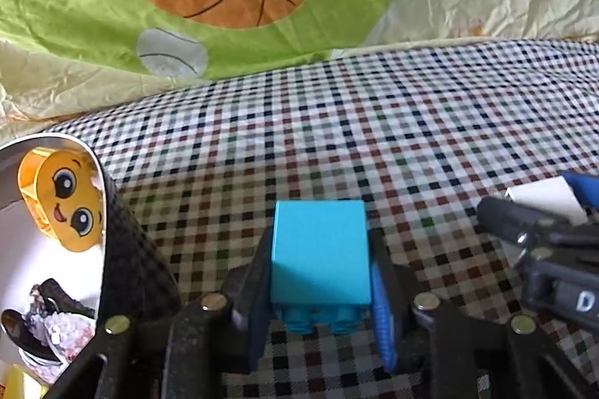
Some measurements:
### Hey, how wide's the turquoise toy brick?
3.1 centimetres

